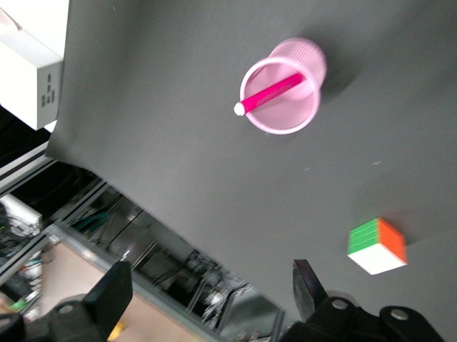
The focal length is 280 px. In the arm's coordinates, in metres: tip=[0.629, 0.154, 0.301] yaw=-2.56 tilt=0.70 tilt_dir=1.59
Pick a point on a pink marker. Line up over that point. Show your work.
Pink marker: at (271, 95)
Where the gripper would land: (302, 108)
Gap right in the image ≈ -0.031 m
Gap up in the image ≈ 0.025 m
Image right, in the arm's axes = (cos(yaw), sin(yaw)) = (cos(-2.56), sin(-2.56)) = (-0.836, -0.549)
Image up, in the arm's axes = (-sin(yaw), cos(yaw)) = (0.549, -0.836)
Move = gap right * image right + gap up * image up = -0.031 * (-0.836, -0.549) + 0.025 * (0.549, -0.836) = (0.040, -0.004) m
Goal = tip + move = (0.629, 0.154) + (0.040, -0.004) = (0.669, 0.150) m
Distance to move = sqrt(0.040^2 + (-0.004)^2) = 0.040 m
Lined up already (within 0.02 m)? 0.040 >= 0.02, so no
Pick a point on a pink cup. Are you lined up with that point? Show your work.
Pink cup: at (285, 107)
Where the gripper would land: (302, 108)
Gap right in the image ≈ -0.024 m
Gap up in the image ≈ -0.009 m
Image right, in the arm's axes = (cos(yaw), sin(yaw)) = (cos(-2.56), sin(-2.56)) = (-0.836, -0.549)
Image up, in the arm's axes = (-sin(yaw), cos(yaw)) = (0.549, -0.836)
Move = gap right * image right + gap up * image up = -0.024 * (-0.836, -0.549) + (-0.009) * (0.549, -0.836) = (0.015, 0.021) m
Goal = tip + move = (0.629, 0.154) + (0.015, 0.021) = (0.644, 0.175) m
Distance to move = sqrt(0.015^2 + 0.021^2) = 0.026 m
Lined up (within 0.02 m)? 0.026 >= 0.02, so no
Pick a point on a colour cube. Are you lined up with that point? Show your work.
Colour cube: at (378, 246)
Where the gripper would land: (302, 108)
Gap right in the image ≈ 0.148 m
Gap up in the image ≈ -0.213 m
Image right, in the arm's axes = (cos(yaw), sin(yaw)) = (cos(-2.56), sin(-2.56)) = (-0.836, -0.549)
Image up, in the arm's axes = (-sin(yaw), cos(yaw)) = (0.549, -0.836)
Move = gap right * image right + gap up * image up = 0.148 * (-0.836, -0.549) + (-0.213) * (0.549, -0.836) = (-0.241, 0.097) m
Goal = tip + move = (0.629, 0.154) + (-0.241, 0.097) = (0.388, 0.251) m
Distance to move = sqrt((-0.241)^2 + 0.097^2) = 0.260 m
Lined up (within 0.02 m)? 0.260 >= 0.02, so no
